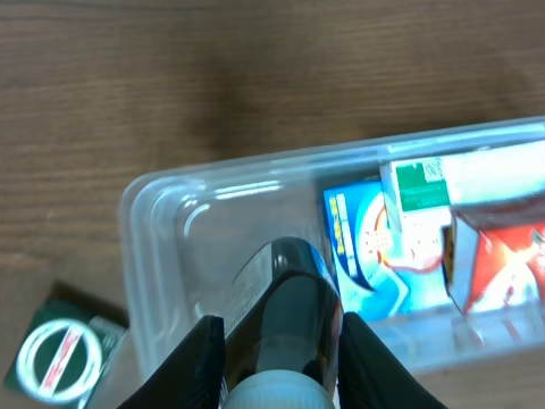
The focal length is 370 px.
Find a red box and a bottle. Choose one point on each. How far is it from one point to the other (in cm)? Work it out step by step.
Red box: pixel (521, 243), depth ≈ 22.8 cm
Bottle: pixel (284, 328), depth ≈ 8.9 cm
Difference across the image ≈ 15.3 cm
Depth difference = 22.8 - 8.9 = 13.9 cm
Straight-line distance = √(difference across the image² + depth difference²) = √(15.3² + 13.9²) = 20.7 cm
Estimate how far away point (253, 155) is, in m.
0.30
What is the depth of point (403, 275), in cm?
27.7
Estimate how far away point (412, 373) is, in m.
0.31
